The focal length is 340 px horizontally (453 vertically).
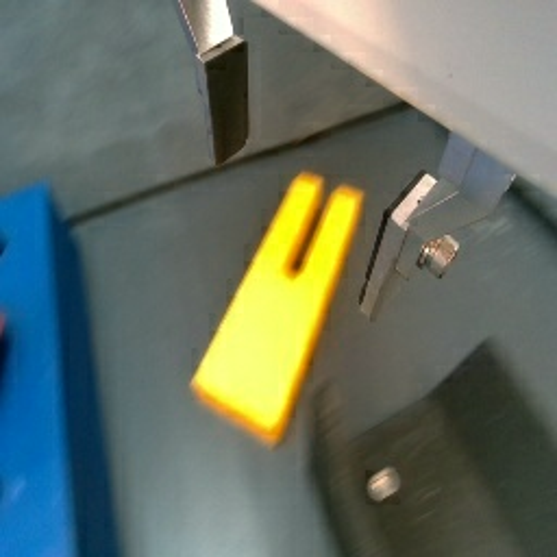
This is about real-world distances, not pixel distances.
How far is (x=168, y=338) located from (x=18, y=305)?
0.278ft

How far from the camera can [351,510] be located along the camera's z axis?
4.72 inches

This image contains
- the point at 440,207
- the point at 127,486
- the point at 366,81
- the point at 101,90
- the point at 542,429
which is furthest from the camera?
the point at 366,81

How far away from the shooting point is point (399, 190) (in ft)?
0.943

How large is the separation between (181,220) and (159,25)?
124 mm

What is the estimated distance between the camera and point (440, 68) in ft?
0.210

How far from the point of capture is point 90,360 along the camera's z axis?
0.215 metres

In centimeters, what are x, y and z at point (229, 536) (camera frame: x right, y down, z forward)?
(-2.2, 9.7, 17.1)

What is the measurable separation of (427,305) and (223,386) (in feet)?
0.469

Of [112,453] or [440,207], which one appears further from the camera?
[112,453]

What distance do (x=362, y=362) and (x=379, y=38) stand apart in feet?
0.544

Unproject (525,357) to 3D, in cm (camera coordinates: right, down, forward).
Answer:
(15.7, 3.6, 20.8)

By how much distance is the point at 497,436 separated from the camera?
0.166 m

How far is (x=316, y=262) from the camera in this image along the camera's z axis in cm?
22.9

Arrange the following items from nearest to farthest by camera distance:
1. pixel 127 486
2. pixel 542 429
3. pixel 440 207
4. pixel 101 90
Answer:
pixel 440 207 → pixel 542 429 → pixel 127 486 → pixel 101 90

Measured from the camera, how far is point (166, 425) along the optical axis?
7.90 inches

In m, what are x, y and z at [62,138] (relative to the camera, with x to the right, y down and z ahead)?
(-0.171, -0.087, 0.275)

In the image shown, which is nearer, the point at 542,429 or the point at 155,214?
the point at 542,429

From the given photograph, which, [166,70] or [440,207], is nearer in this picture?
[440,207]

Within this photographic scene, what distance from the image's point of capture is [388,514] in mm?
166

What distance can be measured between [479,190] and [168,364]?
0.617ft

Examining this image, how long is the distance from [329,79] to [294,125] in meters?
0.047

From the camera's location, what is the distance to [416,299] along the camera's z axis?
234 millimetres
